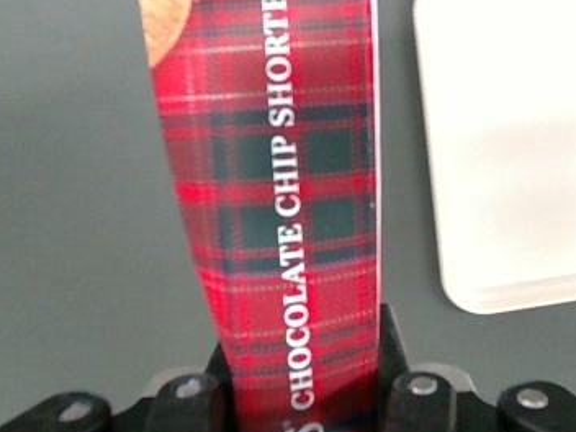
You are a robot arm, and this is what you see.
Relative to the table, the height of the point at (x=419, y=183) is 0mm.
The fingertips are 300mm off the table.
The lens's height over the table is 451mm.
